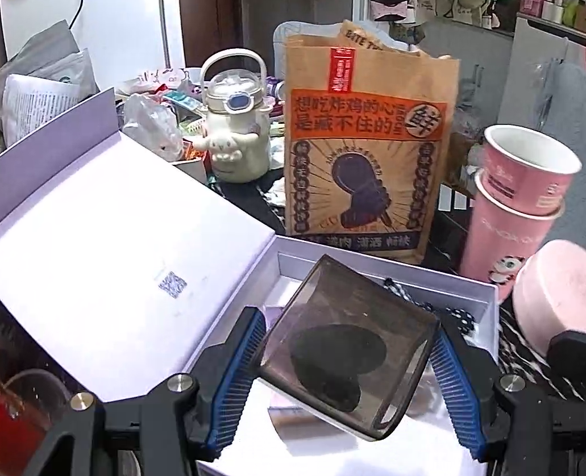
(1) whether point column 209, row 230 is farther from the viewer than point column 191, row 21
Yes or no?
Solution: No.
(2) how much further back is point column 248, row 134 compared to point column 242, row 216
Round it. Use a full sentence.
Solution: Point column 248, row 134 sits deeper in the scene than point column 242, row 216, by 11cm.
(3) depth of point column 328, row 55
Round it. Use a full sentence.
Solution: The depth at point column 328, row 55 is 24cm.
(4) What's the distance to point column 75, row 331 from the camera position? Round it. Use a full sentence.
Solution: Point column 75, row 331 lies at roughly 22cm from the camera.
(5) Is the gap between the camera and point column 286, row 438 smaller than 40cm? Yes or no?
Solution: Yes.
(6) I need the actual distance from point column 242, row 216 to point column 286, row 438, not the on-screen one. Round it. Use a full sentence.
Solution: Measured in 3D, the distance from point column 242, row 216 to point column 286, row 438 is 21cm.
